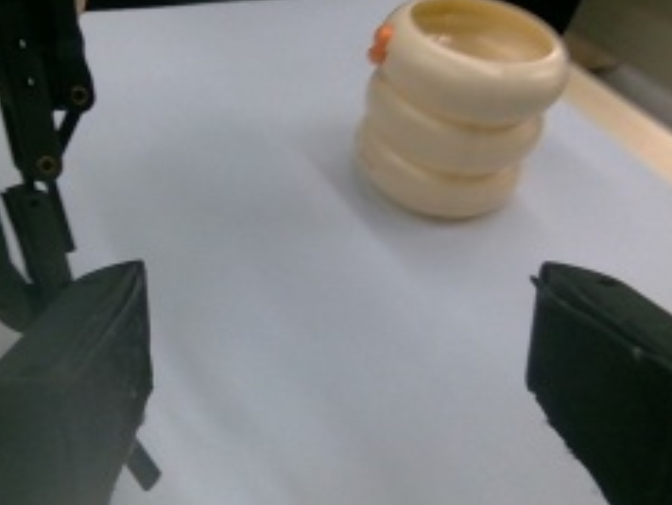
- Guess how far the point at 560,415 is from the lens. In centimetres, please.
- 9.3 centimetres
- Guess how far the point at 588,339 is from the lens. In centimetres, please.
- 8.4 centimetres
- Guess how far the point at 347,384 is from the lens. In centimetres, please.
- 27.4 centimetres
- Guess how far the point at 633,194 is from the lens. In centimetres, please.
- 42.0 centimetres
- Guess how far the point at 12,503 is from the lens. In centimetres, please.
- 6.7 centimetres
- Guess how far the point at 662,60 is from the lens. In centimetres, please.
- 151.2 centimetres
